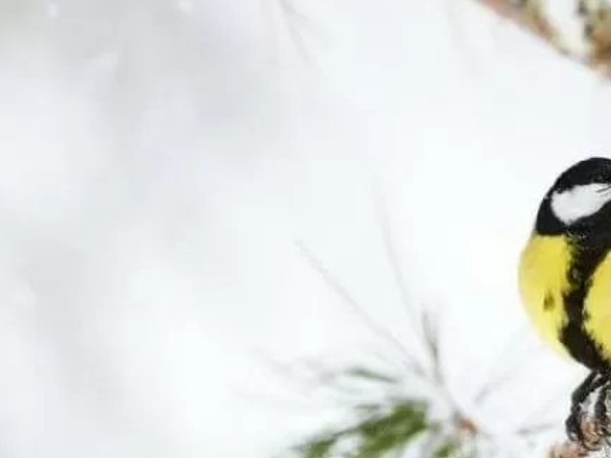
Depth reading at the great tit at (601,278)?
59.9 cm
